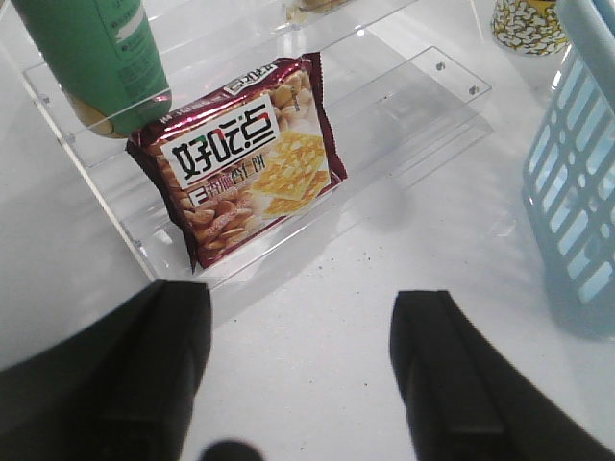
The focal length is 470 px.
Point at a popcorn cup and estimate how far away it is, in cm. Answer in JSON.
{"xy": [526, 26], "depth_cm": 49.1}
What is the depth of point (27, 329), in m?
0.358
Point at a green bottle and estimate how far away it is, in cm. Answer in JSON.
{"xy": [97, 45], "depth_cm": 26.7}
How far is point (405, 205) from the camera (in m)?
0.414
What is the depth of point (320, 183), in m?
0.389
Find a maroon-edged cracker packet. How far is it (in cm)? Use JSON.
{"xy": [240, 160], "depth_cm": 32.7}
